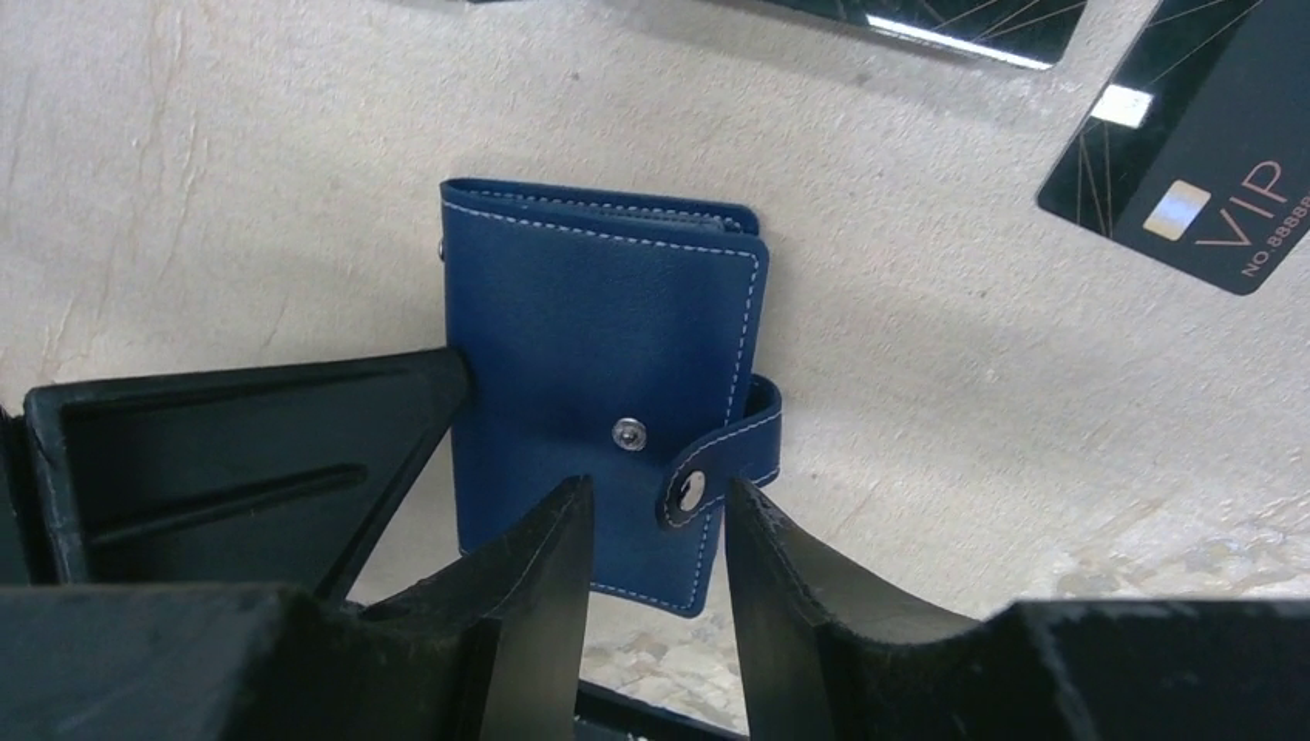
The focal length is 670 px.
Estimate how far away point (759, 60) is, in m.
0.14
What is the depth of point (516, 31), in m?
0.14
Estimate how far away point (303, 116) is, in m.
0.16
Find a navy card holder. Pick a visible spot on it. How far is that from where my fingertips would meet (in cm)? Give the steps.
Where the fingertips would meet: pixel (658, 498), depth ~ 14.8 cm
Navy card holder: pixel (607, 281), depth ~ 15.0 cm
Forward = object depth - fingertip depth = 15.0 - 14.8 = 0.2 cm
Right of the fingertips ~ -1.1 cm
Down from the fingertips ~ -4.8 cm
Total distance = sqrt(forward**2 + right**2 + down**2) = sqrt(0.2**2 + (-1.1)**2 + (-4.8)**2) = 4.9 cm
